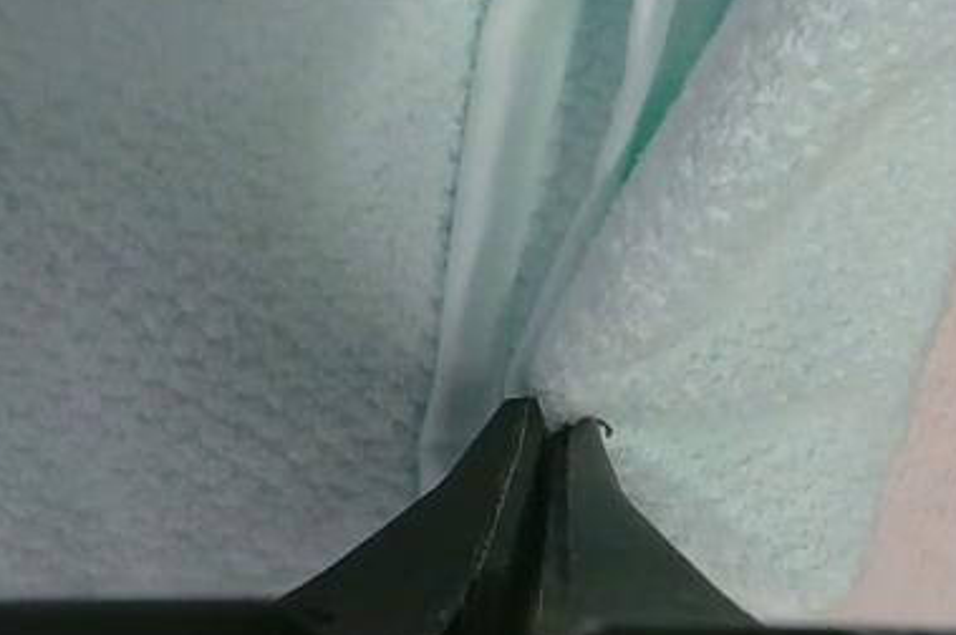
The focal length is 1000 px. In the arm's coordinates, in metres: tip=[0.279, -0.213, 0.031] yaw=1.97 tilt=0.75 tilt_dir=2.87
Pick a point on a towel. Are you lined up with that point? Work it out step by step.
Towel: pixel (263, 112)
Spot straight below the gripper: (494, 391)
Gap right in the picture ≈ -0.034 m
Gap up in the picture ≈ 0.048 m
Picture right, in the arm's axes = (cos(yaw), sin(yaw)) = (cos(1.97), sin(1.97)) = (-0.389, 0.921)
Picture up, in the arm's axes = (-sin(yaw), cos(yaw)) = (-0.921, -0.389)
Move = gap right × picture right + gap up × picture up = -0.034 × (-0.389, 0.921) + 0.048 × (-0.921, -0.389) = (-0.031, -0.050) m
Goal = tip + move = (0.279, -0.213) + (-0.031, -0.050) = (0.248, -0.263) m
Distance to move = √((-0.031)² + (-0.050)²) = 0.059 m
Lined up (within 0.02 m)? 0.059 ≥ 0.02, so no
